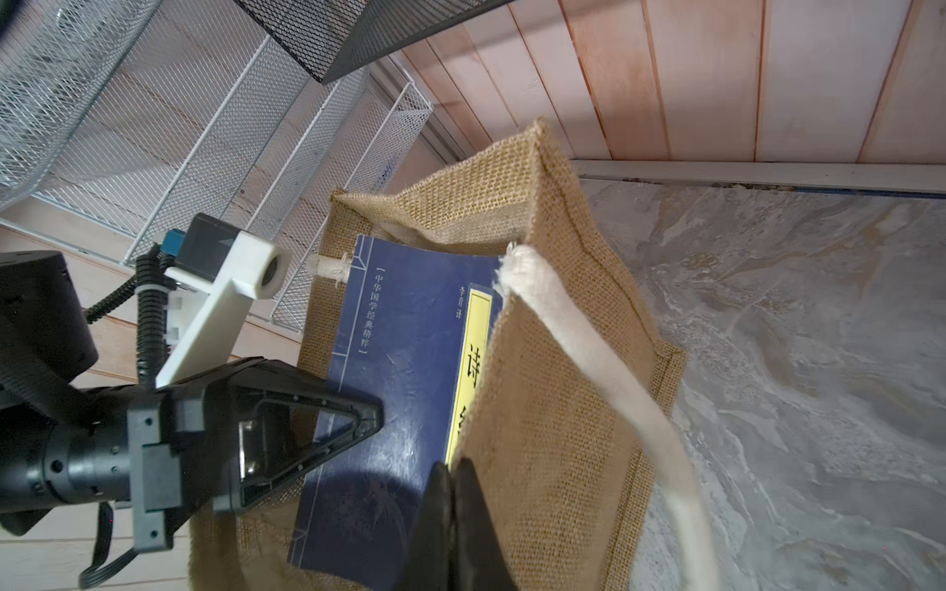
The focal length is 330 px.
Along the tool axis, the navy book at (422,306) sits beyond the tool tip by 9.3 cm.
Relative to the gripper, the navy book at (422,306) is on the left.
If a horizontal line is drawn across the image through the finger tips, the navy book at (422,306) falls above it.
